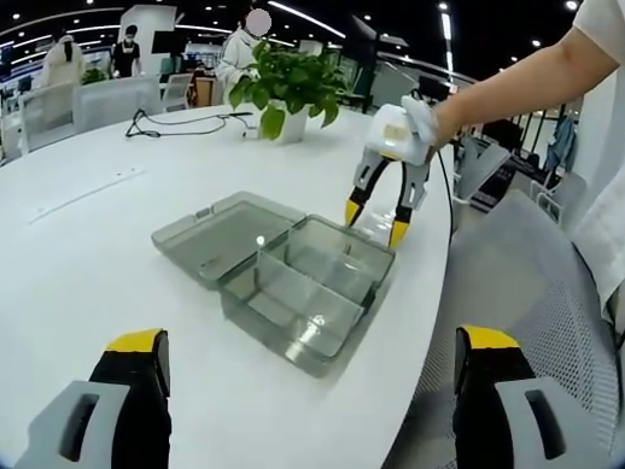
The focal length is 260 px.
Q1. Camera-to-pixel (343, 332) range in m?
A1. It's 0.233 m away.

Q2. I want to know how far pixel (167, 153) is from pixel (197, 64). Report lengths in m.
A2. Estimated: 4.774 m.

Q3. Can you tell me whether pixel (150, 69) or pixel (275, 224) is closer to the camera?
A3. Pixel (275, 224) is nearer the lens.

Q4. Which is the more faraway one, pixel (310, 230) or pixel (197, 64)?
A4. Pixel (197, 64) is the farther one.

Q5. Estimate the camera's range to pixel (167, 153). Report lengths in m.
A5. Maybe 0.524 m.

